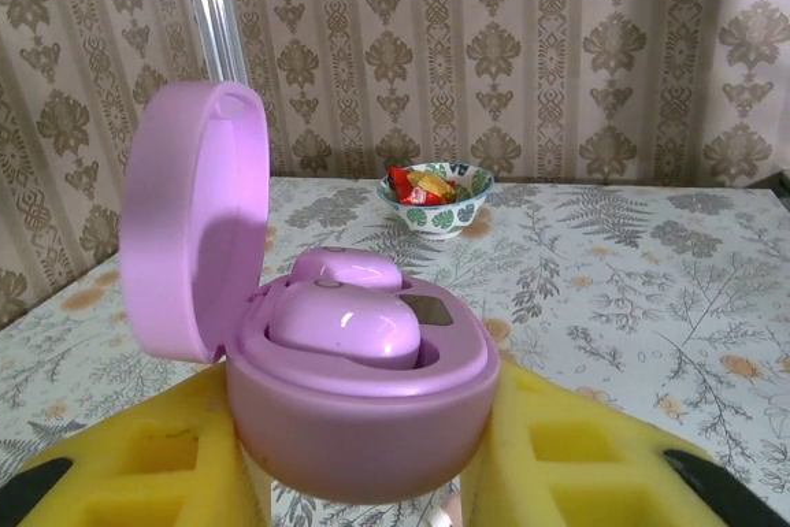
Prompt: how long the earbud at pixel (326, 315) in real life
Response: 0.020 m.

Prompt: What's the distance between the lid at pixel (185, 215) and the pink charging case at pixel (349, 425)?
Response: 0.029 m.

